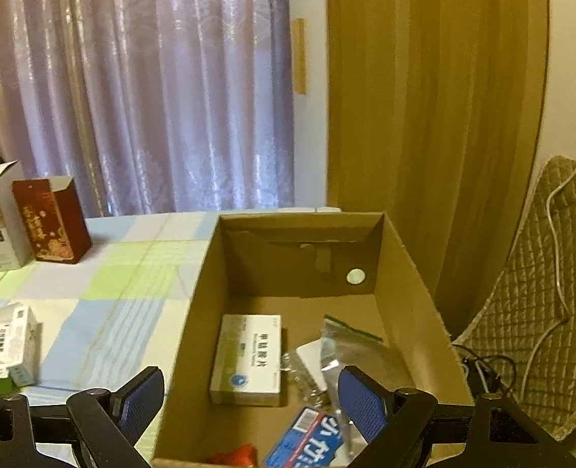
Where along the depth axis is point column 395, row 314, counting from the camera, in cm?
41.9
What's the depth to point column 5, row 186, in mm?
541
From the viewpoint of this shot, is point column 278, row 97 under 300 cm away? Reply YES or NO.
YES
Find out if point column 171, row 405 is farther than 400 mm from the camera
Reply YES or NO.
NO
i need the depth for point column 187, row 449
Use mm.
259
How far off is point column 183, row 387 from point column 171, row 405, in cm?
3.7
